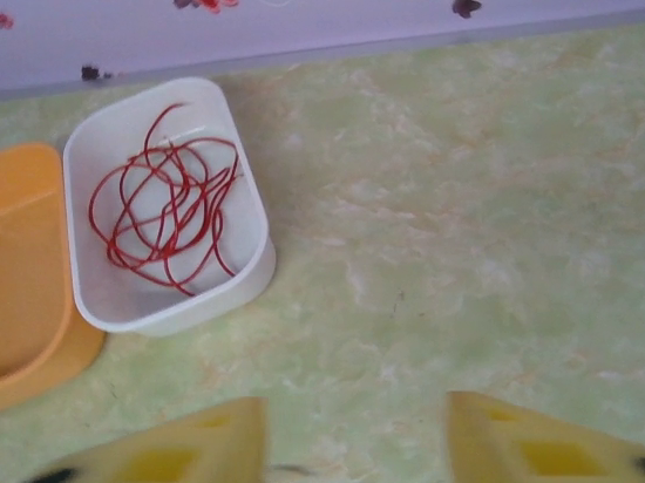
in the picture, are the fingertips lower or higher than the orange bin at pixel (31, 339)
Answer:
lower
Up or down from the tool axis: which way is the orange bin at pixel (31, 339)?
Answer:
down
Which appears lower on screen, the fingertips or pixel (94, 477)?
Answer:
pixel (94, 477)
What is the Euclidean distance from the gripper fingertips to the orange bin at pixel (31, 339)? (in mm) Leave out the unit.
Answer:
439
